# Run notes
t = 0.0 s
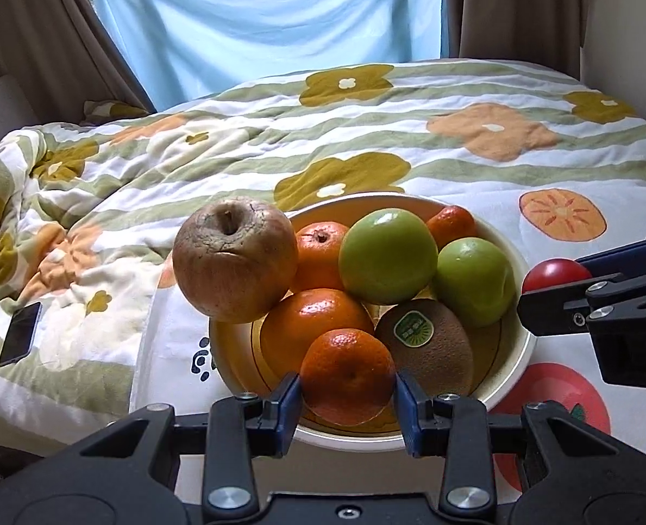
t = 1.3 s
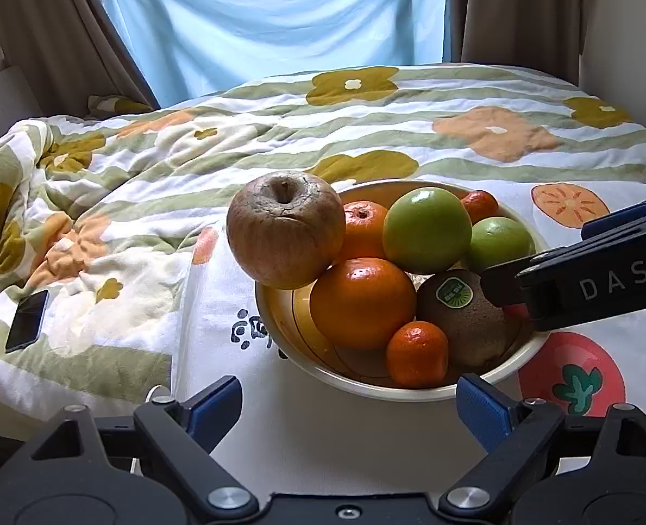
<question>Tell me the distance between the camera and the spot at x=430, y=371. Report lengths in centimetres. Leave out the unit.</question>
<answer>19.4</answer>
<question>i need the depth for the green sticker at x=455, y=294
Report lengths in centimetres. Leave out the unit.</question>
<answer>21.7</answer>
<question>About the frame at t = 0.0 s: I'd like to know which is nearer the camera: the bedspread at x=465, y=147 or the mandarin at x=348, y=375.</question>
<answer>mandarin</answer>
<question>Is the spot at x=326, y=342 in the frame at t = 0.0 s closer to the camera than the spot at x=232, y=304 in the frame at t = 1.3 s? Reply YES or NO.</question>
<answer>YES</answer>
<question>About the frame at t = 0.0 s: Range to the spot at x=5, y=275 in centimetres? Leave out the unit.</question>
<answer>64.6</answer>
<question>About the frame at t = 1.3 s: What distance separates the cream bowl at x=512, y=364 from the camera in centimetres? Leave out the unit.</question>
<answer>18.8</answer>
